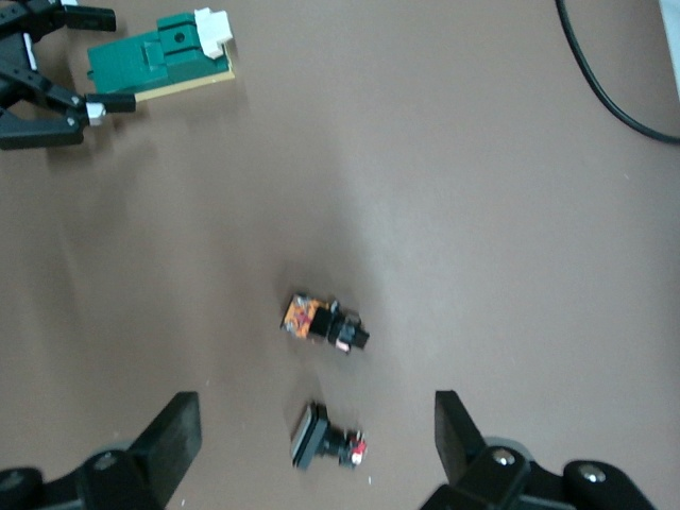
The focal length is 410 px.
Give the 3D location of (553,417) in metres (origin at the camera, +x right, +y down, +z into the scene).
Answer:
(0.201, 0.153, 0.389)

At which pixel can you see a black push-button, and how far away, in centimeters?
[321, 440], 36.8 centimeters

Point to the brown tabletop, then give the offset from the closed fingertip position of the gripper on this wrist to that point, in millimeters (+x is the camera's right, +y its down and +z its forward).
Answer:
(478, 244), offset (139, -71, 224)

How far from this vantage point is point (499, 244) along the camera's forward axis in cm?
38.7

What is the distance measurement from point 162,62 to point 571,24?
37.5cm

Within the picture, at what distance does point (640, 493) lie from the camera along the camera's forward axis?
0.299 feet

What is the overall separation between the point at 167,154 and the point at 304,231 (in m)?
0.151

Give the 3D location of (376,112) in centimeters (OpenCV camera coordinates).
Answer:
(3.2, -13.6, 38.6)

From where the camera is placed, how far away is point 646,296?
0.385 m

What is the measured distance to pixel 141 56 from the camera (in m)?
0.359

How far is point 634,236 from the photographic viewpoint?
15.12 inches

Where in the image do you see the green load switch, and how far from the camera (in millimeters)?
(160, 55), 359 millimeters

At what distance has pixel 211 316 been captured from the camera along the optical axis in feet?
1.292

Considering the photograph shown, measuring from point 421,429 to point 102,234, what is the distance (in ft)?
1.182

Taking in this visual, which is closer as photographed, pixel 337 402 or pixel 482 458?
pixel 482 458

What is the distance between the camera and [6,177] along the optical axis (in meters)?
0.396

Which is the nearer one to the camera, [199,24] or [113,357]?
[199,24]

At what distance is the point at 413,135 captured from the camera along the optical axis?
38.7cm

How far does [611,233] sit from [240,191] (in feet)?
1.158

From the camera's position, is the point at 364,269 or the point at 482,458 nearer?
the point at 482,458
